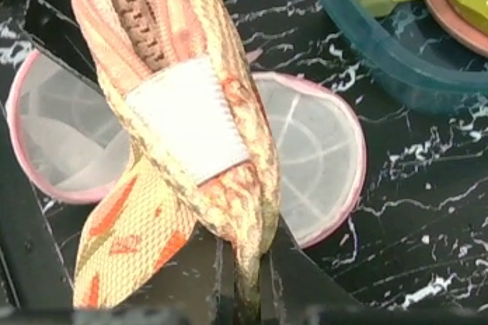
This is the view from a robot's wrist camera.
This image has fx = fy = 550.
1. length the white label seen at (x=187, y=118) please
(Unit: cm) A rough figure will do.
Approximately 2 centimetres.
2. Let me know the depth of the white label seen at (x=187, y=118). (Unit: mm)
Estimated at 104 millimetres.
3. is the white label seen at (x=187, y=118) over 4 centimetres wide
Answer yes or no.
No
